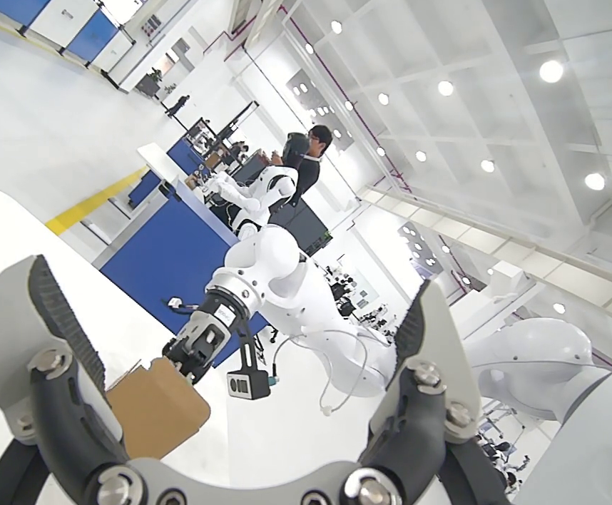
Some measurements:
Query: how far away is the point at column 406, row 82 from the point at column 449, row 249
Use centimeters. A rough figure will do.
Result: 298 centimeters
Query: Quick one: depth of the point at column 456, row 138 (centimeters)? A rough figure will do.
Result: 584 centimeters
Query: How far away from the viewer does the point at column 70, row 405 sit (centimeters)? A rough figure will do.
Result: 6 centimeters
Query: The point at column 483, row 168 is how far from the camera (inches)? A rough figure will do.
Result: 230 inches
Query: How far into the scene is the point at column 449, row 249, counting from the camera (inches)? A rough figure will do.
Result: 265 inches
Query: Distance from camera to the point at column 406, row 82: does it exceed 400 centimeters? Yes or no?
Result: yes
